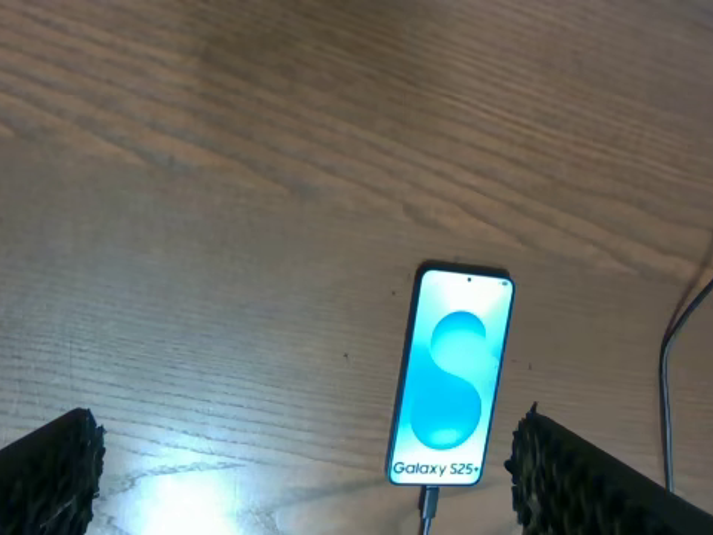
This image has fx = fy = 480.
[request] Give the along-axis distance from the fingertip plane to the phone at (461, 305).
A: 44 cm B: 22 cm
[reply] B
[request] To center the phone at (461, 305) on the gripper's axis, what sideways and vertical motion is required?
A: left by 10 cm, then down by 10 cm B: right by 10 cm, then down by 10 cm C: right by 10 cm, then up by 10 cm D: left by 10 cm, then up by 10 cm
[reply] B
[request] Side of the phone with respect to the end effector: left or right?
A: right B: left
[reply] A
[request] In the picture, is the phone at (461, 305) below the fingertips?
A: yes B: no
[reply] B
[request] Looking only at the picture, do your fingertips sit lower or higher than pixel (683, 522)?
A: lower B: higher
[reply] B
